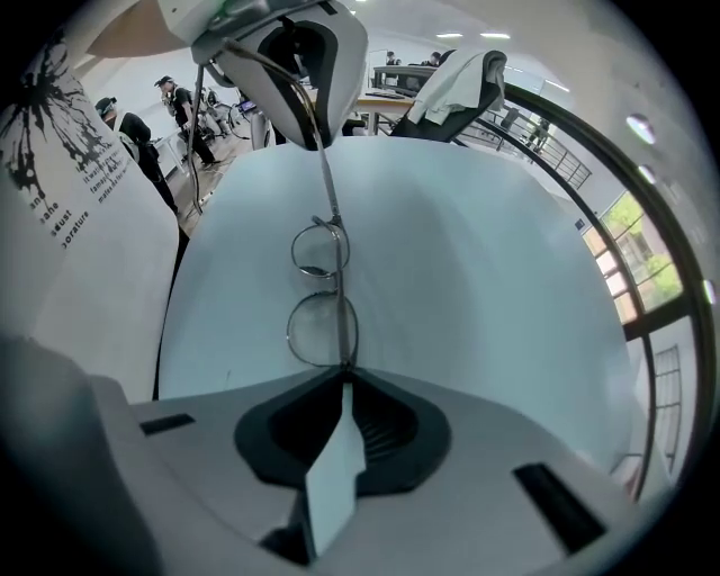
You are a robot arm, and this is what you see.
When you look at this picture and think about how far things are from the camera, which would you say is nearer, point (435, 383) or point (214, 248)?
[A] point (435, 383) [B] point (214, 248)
A
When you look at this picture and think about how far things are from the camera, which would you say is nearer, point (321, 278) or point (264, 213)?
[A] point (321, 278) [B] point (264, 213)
A
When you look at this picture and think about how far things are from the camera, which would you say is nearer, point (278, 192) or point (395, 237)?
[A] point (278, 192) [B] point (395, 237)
B
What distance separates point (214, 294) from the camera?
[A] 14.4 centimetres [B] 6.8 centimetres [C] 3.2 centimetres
A
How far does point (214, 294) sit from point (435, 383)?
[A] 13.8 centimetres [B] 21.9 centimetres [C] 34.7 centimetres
B
